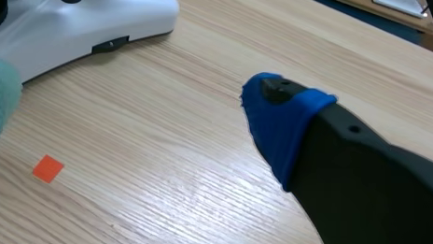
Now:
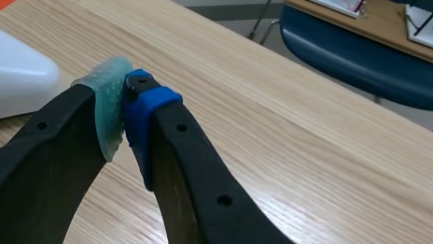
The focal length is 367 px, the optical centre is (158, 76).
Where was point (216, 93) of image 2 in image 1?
[273, 23]
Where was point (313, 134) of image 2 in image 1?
[342, 47]
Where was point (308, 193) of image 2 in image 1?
[347, 81]
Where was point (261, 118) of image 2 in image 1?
[307, 38]
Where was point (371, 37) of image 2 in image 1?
[344, 2]
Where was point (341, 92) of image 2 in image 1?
[354, 22]
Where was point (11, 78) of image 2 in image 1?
[153, 6]
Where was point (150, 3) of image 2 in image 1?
out of view
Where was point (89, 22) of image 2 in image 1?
out of view
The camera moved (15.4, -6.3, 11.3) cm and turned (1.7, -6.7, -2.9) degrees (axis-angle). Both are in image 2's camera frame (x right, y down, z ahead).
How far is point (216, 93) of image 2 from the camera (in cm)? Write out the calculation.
Same point in image 1: (273, 23)
Lens distortion: small
Corrected for the turn = (273, 23) rotated by (-1.7, 6.7, 2.9) degrees = (324, 39)
Parallax in x = 324 − 216 = 108 px
Pixels from centre = 324 − 158 = 166 px
Depth = (focal length × move right − pixels from centre × move ahead) / parallax = (367 × 15.4 − 166 × 11.3) / 108 = (5651.8 − 1875.8) / 108 = 3776 / 108 = 35.0 cm
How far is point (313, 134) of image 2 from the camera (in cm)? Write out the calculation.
Same point in image 1: (342, 47)
Lens distortion: small
Corrected for the turn = (342, 47) rotated by (-1.7, 6.7, 2.9) degrees = (400, 67)
Parallax in x = 400 − 313 = 87 px
Pixels from centre = 400 − 158 = 242 px
Depth = (focal length × move right − pixels from centre × move ahead) / parallax = (367 × 15.4 − 242 × 11.3) / 87 = (5651.8 − 2734.6) / 87 = 2917.2 / 87 = 33.5 cm
